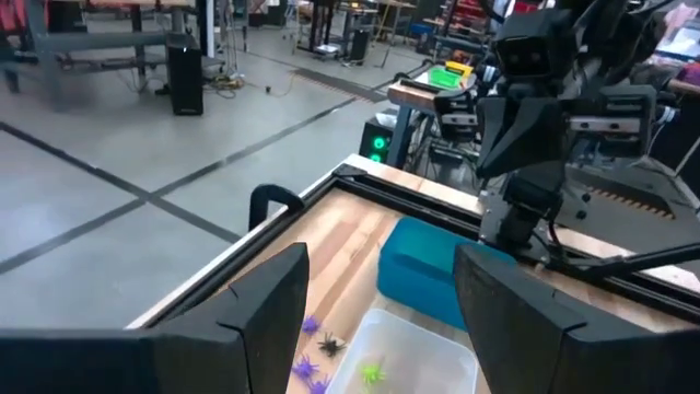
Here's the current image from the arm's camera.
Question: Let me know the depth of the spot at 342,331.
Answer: ~17.5 inches

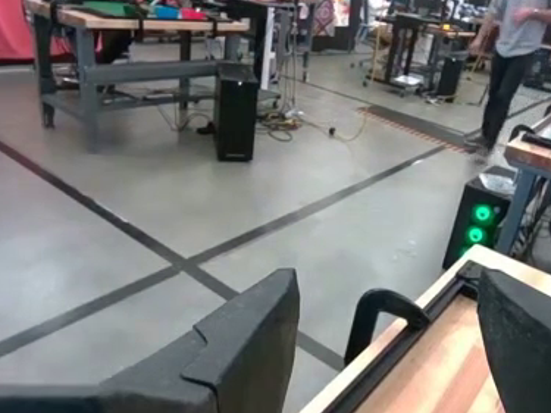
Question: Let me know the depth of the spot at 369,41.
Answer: ~262.0 inches

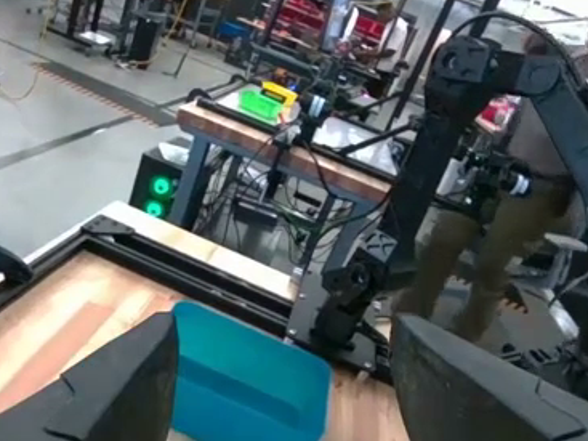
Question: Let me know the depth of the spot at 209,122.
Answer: ~66.4 inches

